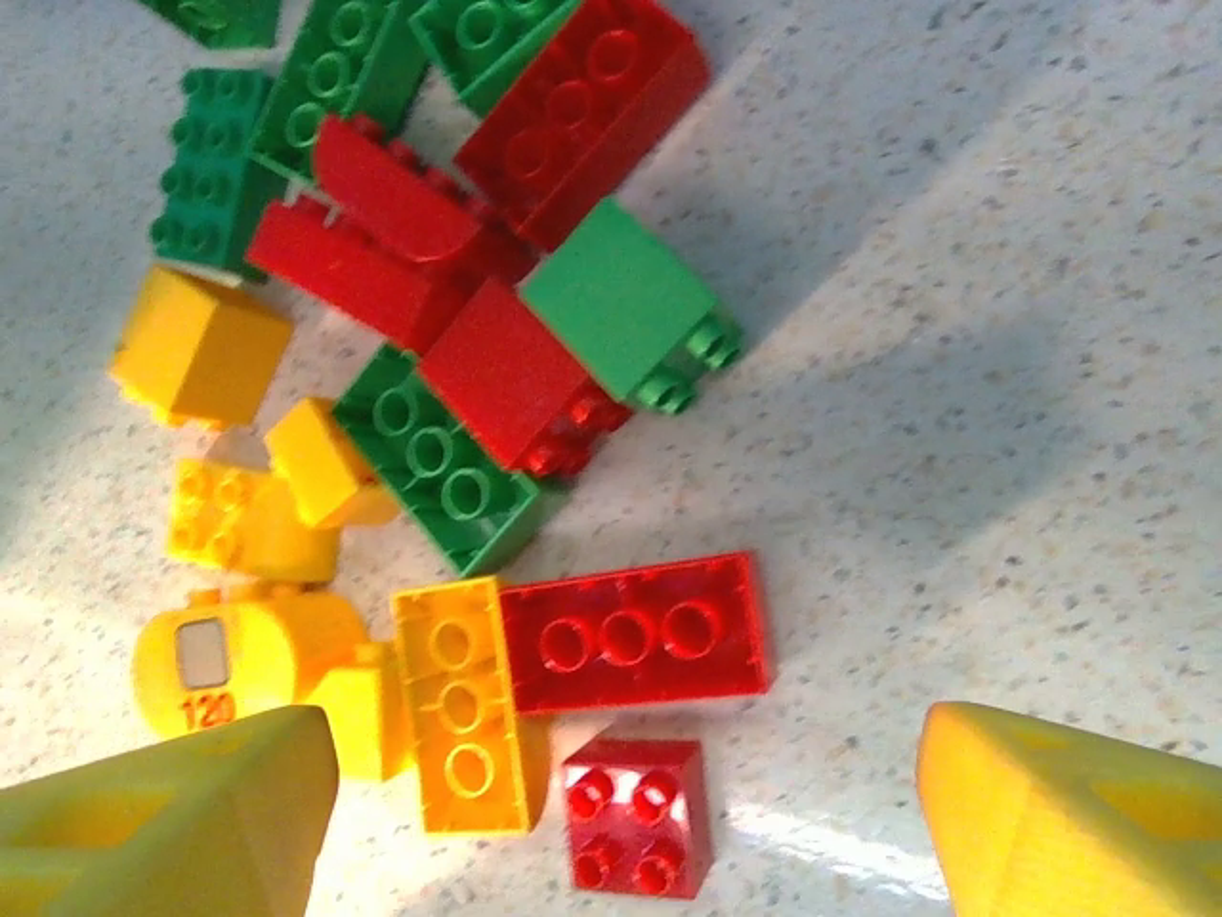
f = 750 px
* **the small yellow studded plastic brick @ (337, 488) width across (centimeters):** 2.0
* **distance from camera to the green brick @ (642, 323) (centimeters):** 17.0
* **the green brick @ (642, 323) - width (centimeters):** 3.1
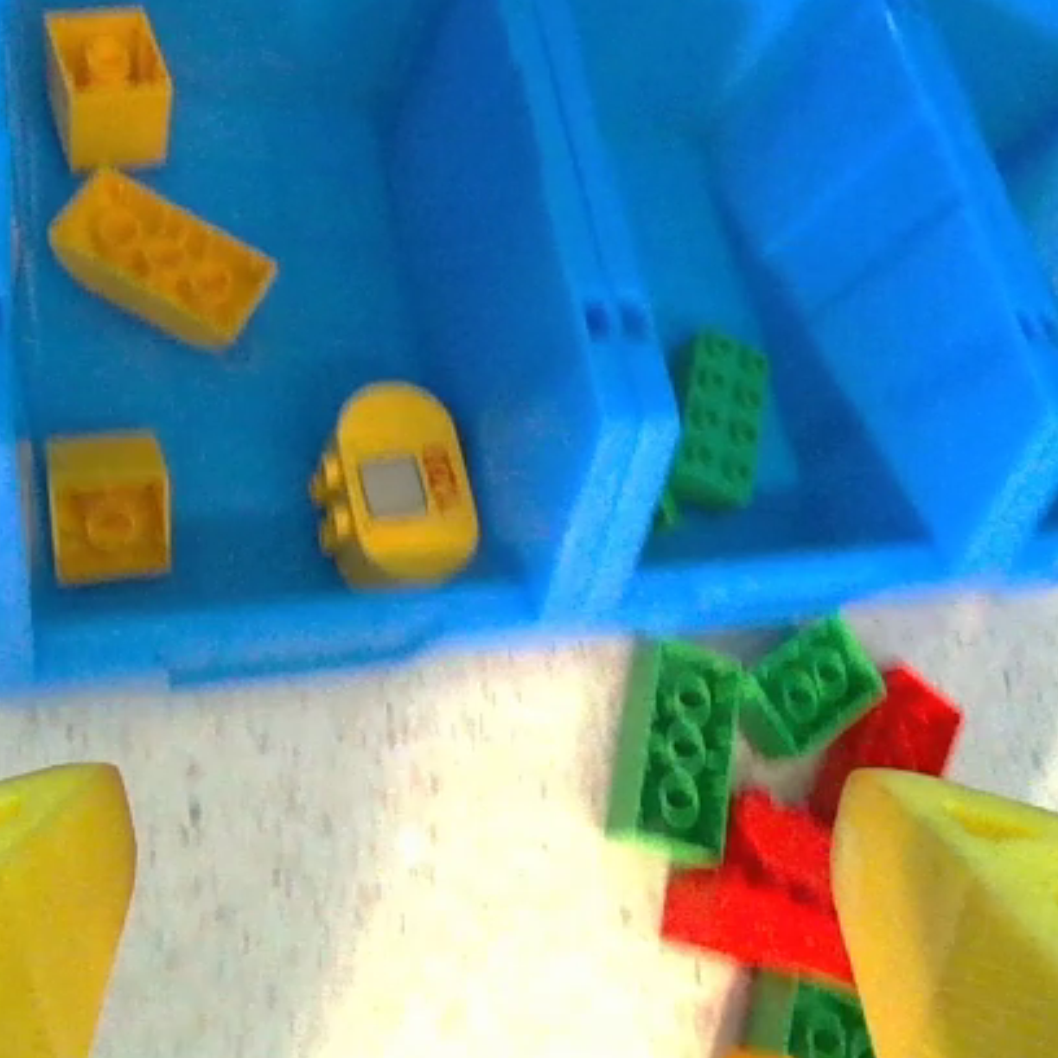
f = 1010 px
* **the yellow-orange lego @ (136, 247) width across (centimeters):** 3.6
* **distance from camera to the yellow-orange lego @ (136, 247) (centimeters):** 31.8
